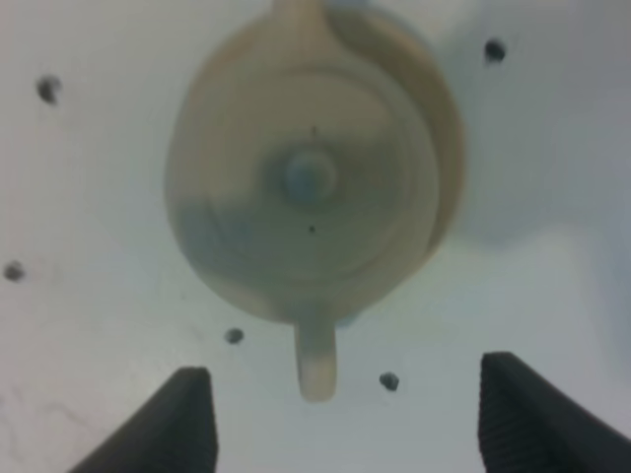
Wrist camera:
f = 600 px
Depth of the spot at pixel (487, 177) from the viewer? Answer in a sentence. The spot at pixel (487, 177) appears at a camera distance of 0.248 meters.
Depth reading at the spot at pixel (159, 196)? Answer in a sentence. The range from the camera to the spot at pixel (159, 196) is 0.231 meters.
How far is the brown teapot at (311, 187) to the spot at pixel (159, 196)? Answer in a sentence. The distance from the brown teapot at (311, 187) to the spot at pixel (159, 196) is 0.059 meters.
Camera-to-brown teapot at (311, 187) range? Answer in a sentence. Looking through the camera, the brown teapot at (311, 187) is about 0.224 meters away.
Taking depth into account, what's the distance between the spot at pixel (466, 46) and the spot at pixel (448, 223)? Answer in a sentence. The direct distance between the spot at pixel (466, 46) and the spot at pixel (448, 223) works out to 0.070 meters.
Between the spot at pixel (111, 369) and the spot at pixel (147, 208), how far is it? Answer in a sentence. The real-world distance between the spot at pixel (147, 208) and the spot at pixel (111, 369) is approximately 0.067 meters.
